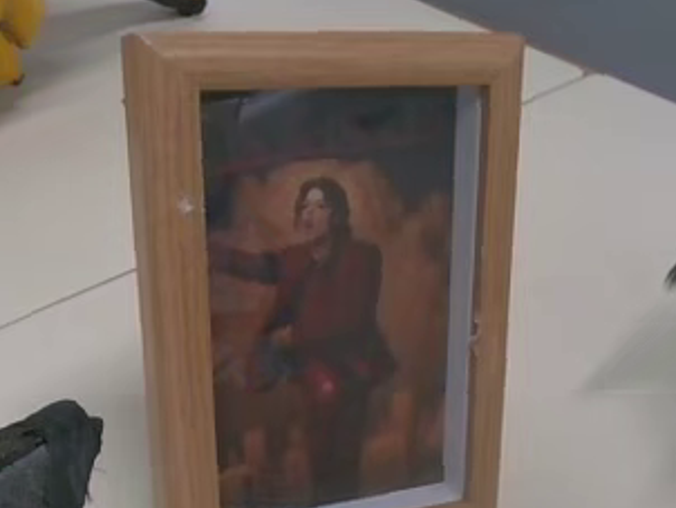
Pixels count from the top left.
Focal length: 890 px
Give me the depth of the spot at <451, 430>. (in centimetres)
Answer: About 28.4cm
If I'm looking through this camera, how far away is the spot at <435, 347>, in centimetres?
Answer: About 27.4cm
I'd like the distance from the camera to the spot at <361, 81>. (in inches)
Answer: About 9.5in
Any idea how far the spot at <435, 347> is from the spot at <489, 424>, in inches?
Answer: About 1.3in
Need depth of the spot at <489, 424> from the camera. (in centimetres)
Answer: About 28.2cm
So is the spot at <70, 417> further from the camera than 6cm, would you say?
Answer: Yes
